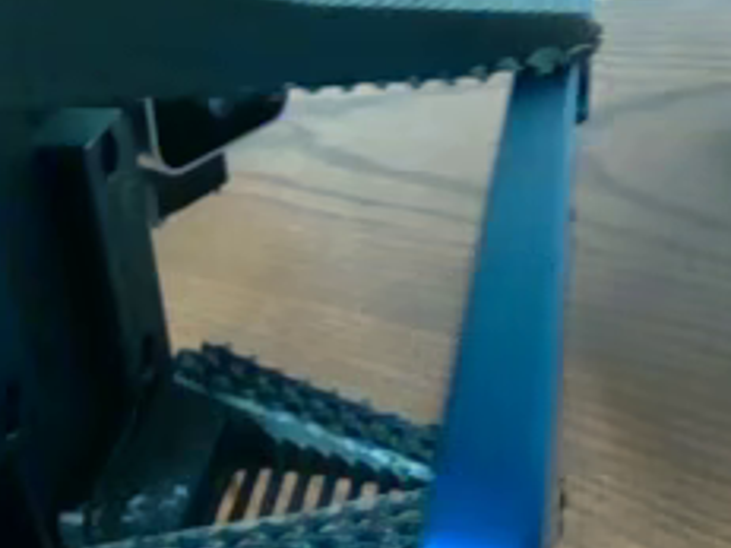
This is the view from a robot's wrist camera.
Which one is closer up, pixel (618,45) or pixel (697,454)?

Pixel (697,454)

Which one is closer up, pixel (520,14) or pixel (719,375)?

Pixel (520,14)

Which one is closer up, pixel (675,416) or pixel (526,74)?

Pixel (526,74)

